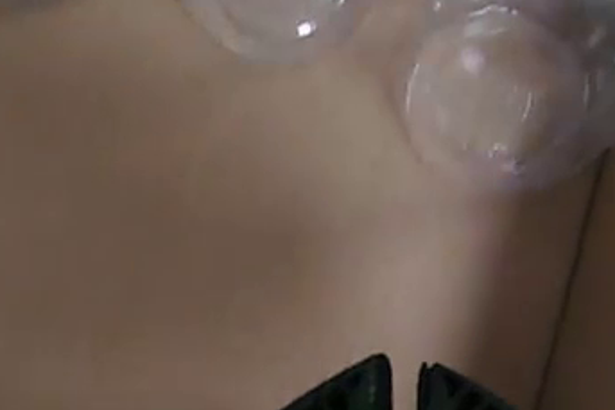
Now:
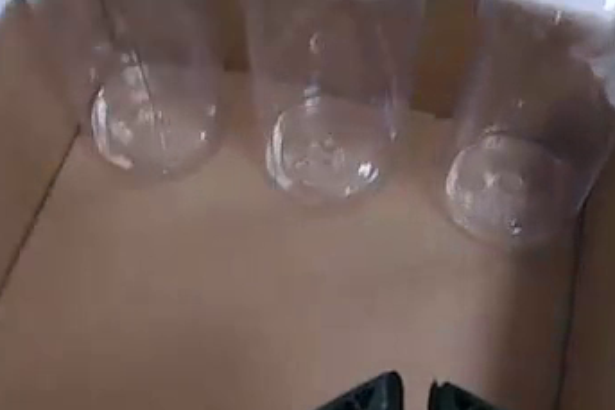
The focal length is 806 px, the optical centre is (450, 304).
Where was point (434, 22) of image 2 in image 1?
out of view
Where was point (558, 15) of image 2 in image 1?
out of view
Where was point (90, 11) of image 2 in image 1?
out of view
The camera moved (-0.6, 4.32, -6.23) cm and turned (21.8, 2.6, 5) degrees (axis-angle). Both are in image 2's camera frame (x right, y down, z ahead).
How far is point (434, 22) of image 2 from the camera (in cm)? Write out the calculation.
Same point in image 1: out of view, so can't triangulate
Depth by eye ~ 22.7 cm
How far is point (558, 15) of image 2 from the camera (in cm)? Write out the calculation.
Same point in image 1: out of view, so can't triangulate
Depth by eye ~ 16.6 cm
